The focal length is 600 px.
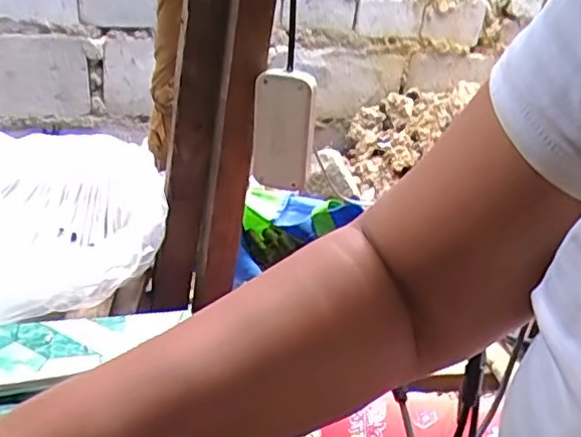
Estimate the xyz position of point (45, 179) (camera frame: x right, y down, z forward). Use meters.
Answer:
(-0.302, -0.048, 0.741)

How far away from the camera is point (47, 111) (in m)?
1.599

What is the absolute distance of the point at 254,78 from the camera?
60.9cm

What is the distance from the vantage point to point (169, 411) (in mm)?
237

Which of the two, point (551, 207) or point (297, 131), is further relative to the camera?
point (297, 131)

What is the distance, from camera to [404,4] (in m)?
1.612

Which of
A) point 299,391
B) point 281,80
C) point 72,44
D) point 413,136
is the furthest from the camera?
point 72,44

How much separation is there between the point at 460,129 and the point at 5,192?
1.902ft

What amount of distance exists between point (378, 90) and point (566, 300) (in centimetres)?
152.9

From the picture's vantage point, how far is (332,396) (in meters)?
0.302

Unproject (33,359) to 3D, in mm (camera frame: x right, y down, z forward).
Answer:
(-181, 99, 423)

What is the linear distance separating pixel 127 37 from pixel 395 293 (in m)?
1.490

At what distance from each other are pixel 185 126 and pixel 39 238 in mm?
195

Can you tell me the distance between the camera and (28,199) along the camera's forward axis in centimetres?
71.4

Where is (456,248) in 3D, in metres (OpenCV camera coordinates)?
(0.081, 0.015, 0.294)

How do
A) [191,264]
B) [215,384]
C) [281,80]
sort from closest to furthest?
[215,384] < [281,80] < [191,264]

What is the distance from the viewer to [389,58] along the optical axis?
1.676 metres

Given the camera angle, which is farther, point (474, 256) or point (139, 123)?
point (139, 123)

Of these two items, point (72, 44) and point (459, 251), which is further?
point (72, 44)

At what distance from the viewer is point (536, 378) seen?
10.11 inches

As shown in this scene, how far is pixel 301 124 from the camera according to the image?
1.955ft

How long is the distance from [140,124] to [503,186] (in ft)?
4.935
